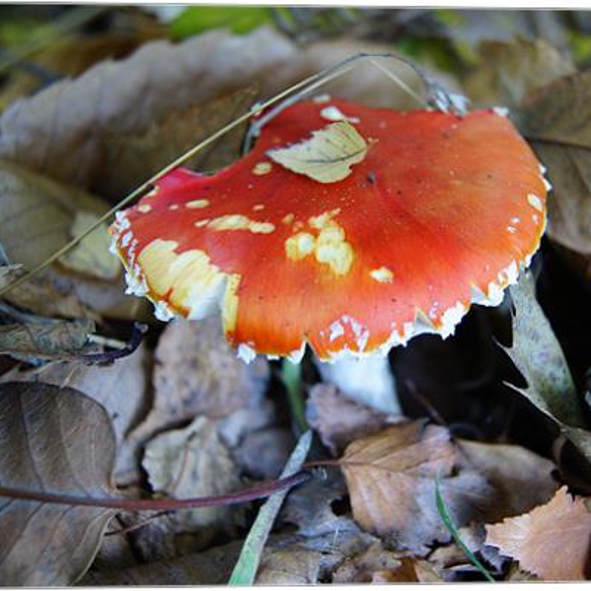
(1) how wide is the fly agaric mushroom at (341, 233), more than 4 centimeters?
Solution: yes
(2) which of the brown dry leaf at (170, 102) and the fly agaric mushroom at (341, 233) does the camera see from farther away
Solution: the brown dry leaf
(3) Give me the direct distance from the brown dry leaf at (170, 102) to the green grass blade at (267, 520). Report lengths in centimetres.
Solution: 13.8 centimeters
